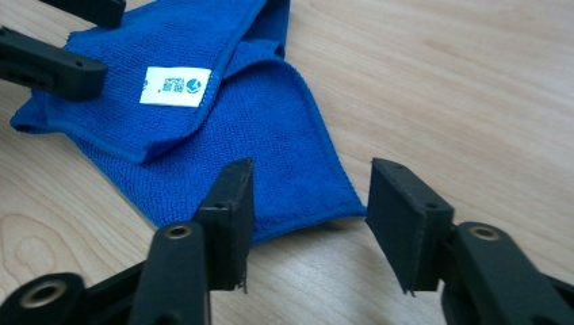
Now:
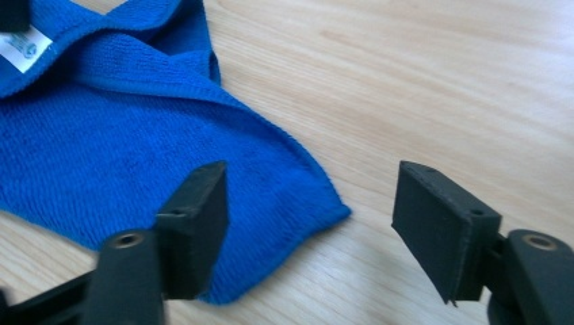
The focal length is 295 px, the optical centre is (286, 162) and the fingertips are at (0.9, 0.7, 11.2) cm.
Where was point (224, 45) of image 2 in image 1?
[321, 48]
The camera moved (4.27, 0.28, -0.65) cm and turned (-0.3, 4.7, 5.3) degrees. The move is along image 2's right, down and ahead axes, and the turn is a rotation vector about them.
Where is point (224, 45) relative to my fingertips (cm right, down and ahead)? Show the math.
In image 1: (321, 48)
Lens distortion: small
Corrected for the turn = (321, 48) rotated by (0.3, -4.7, -5.3) degrees = (286, 45)
Disparity in x = 286 - 224 = 62 px
Pixels from centre = 286 - 286 = 0 px
Depth = (focal length * move right - pixels from centre * move ahead) / disparity = (295 * 4.27 - 0 * (-0.65)) / 62 = (1259.65 - 0) / 62 = 1259.65 / 62 = 20.3 cm
Right of the camera = (x - centre x) * depth / focal length = (224 - 286) * 20.3 / 295 = -4.3 cm
Down from the camera = (y - centre y) * depth / focal length = (45 - 162) * 20.3 / 295 = -8.1 cm
Offset = (right, down, depth) - fingertips = (-4.3, -8.1, 20.3) - (0.9, 0.7, 11.2) = (-5.2, -8.8, 9.1) cm
Would the fingertips close on that exact spot? no
